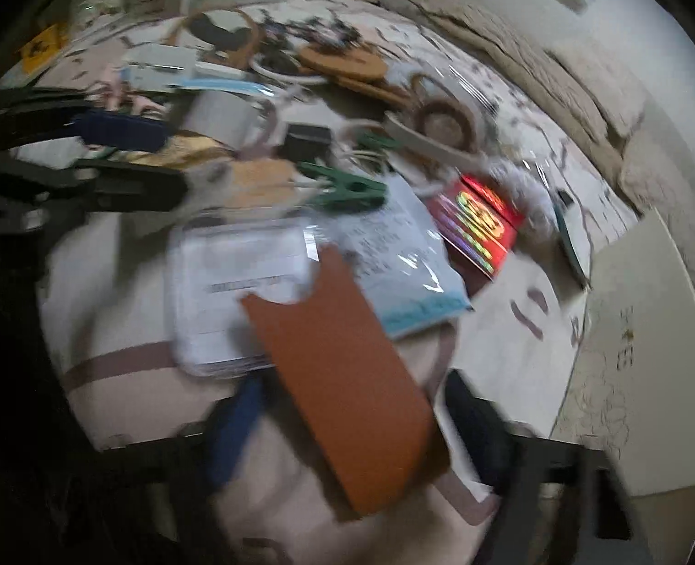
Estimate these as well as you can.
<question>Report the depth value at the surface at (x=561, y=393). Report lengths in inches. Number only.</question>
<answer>5.6</answer>
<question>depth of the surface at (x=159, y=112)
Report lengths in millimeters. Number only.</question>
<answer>157</answer>
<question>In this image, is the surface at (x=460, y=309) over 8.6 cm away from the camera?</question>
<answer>yes</answer>
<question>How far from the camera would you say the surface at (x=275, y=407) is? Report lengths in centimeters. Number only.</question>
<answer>10.5</answer>
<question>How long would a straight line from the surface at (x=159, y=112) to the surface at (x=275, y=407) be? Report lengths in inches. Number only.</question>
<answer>9.0</answer>
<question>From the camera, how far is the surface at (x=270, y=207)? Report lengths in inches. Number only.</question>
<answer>5.5</answer>
